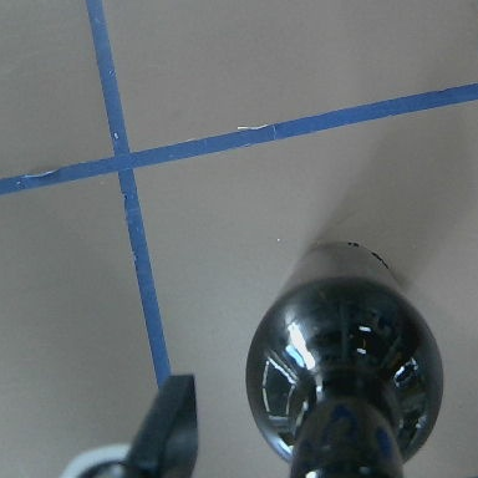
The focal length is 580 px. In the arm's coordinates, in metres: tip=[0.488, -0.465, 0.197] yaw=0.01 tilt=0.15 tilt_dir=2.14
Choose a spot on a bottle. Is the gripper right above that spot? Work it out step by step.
Bottle: at (342, 360)
Spot straight below the gripper: (343, 391)
Offset right in the image ≈ -0.001 m
Offset up in the image ≈ 0.002 m
Image right, in the arm's axes = (cos(yaw), sin(yaw)) = (cos(0.01), sin(0.01)) = (1.000, 0.010)
Image up, in the arm's axes = (-sin(yaw), cos(yaw)) = (-0.010, 1.000)
Move = offset right * image right + offset up * image up = -0.001 * (1.000, 0.010) + 0.002 * (-0.010, 1.000) = (-0.001, 0.002) m
New position = tip + move = (0.488, -0.465) + (-0.001, 0.002) = (0.487, -0.463) m
Length of the move = sqrt((-0.001)^2 + 0.002^2) = 0.002 m
Lined up (within 0.02 m)? 0.002 < 0.02, so yes
